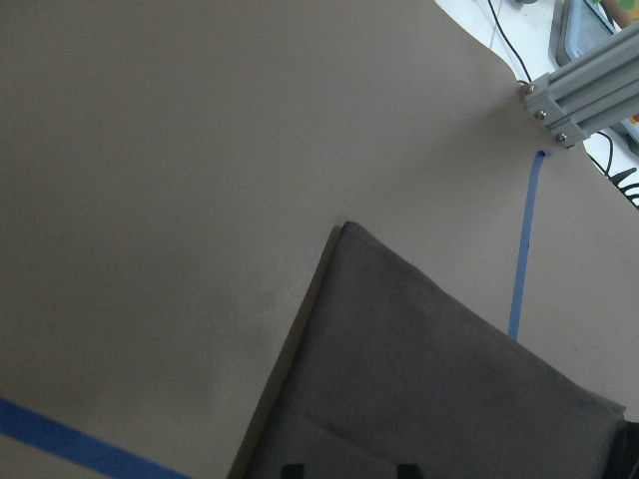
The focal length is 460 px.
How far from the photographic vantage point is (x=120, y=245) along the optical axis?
0.195 meters

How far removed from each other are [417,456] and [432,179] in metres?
0.177

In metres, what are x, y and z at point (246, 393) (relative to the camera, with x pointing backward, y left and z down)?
(-0.206, 0.033, 0.067)

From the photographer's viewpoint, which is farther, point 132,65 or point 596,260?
point 596,260

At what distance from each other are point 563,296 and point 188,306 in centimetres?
30.1

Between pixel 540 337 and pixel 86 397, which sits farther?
pixel 540 337

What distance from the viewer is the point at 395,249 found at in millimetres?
283

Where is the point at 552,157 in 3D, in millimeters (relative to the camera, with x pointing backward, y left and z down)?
(-426, -213, -78)

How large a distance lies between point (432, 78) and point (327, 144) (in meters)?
0.134

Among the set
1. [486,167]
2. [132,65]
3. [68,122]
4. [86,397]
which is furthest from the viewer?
[486,167]

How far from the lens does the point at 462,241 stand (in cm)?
32.0

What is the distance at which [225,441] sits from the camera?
19.6cm

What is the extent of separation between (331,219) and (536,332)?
0.185 meters

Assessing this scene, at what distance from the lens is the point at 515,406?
0.301 m

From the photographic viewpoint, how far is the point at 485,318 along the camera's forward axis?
1.017 feet

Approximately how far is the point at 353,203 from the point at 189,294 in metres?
0.115

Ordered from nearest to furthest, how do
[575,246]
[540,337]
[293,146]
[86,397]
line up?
[86,397], [293,146], [540,337], [575,246]

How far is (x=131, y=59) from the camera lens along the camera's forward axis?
224 mm

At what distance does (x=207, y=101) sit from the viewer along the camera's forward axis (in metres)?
0.240

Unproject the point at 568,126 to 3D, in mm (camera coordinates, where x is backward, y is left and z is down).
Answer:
(-412, -221, -103)

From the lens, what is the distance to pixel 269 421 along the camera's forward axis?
0.684ft

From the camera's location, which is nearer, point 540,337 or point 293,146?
point 293,146

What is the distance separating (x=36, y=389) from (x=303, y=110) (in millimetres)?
194
